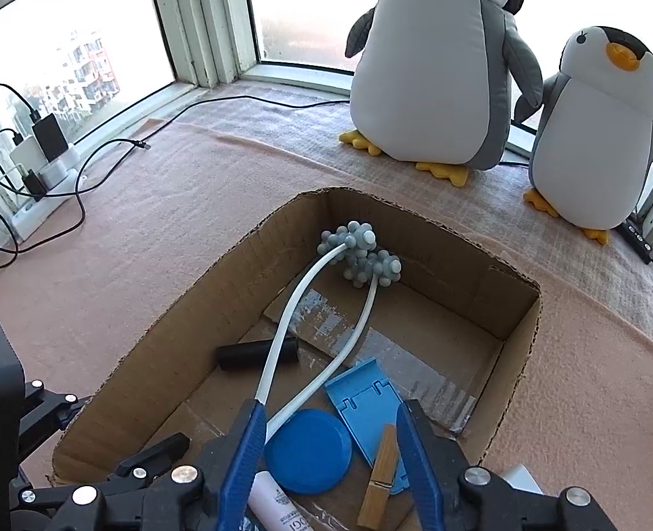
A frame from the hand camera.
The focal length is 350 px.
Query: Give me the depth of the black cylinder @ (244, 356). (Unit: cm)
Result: about 20.8 centimetres
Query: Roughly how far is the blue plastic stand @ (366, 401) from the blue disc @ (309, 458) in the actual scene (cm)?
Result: about 4.7 centimetres
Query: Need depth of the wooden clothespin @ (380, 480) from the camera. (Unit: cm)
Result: about 15.3 centimetres
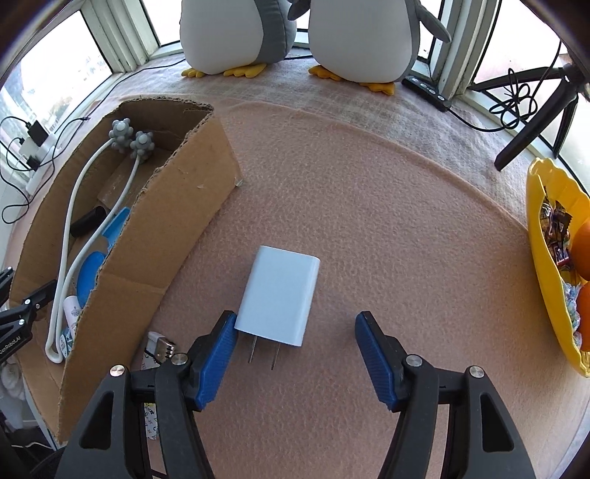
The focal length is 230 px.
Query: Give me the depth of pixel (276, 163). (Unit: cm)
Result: about 16.3 centimetres
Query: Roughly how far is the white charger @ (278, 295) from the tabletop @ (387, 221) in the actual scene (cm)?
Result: about 8.7 centimetres
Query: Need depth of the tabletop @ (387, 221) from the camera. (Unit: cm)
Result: about 14.2 centimetres
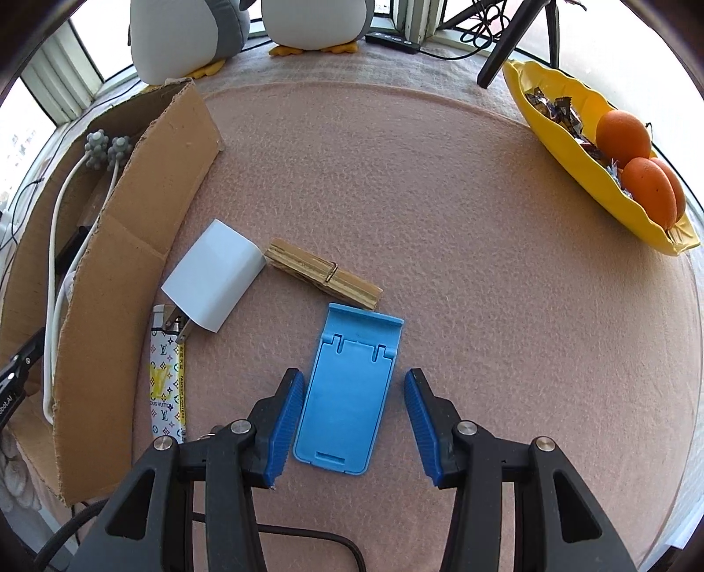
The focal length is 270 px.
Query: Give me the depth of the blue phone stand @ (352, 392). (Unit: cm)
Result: about 11.7 centimetres
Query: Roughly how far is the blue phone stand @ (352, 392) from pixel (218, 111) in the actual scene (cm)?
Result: about 25.1 centimetres
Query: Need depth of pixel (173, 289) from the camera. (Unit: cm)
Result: about 11.0 centimetres
